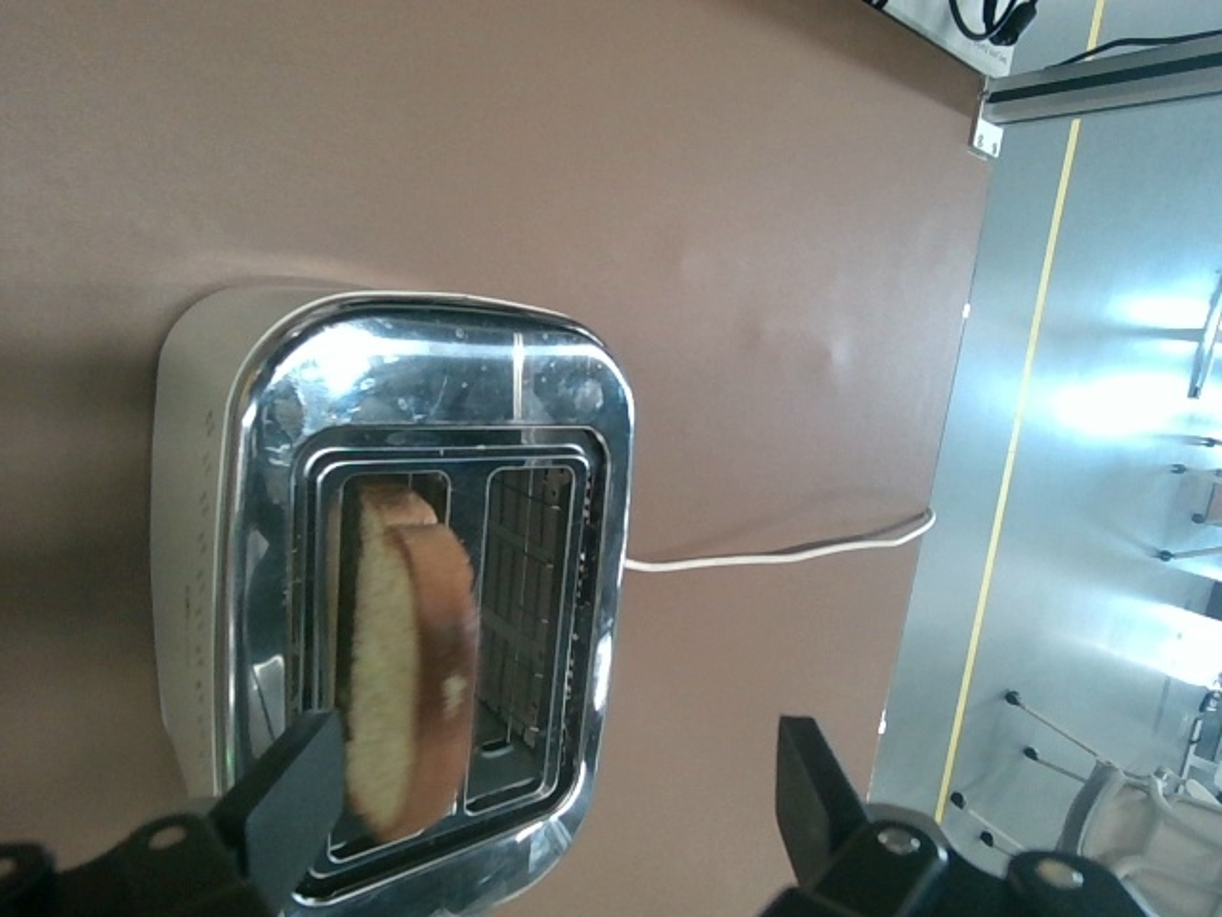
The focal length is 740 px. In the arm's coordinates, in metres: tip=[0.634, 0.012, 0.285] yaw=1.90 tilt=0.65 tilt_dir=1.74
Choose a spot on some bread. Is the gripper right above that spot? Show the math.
Bread: at (405, 677)
Spot straight below the gripper: (438, 629)
Offset right in the image: about -0.008 m
Offset up in the image: about -0.015 m
Image right, in the arm's axes = (cos(yaw), sin(yaw)) = (cos(1.90), sin(1.90)) = (-0.323, 0.946)
Image up, in the arm's axes = (-sin(yaw), cos(yaw)) = (-0.946, -0.323)
Move = offset right * image right + offset up * image up = -0.008 * (-0.323, 0.946) + (-0.015) * (-0.946, -0.323) = (0.017, -0.003) m
Goal = tip + move = (0.634, 0.012) + (0.017, -0.003) = (0.651, 0.009) m
Length of the move = sqrt(0.017^2 + (-0.003)^2) = 0.017 m
Lined up (within 0.02 m)? 0.017 < 0.02, so yes
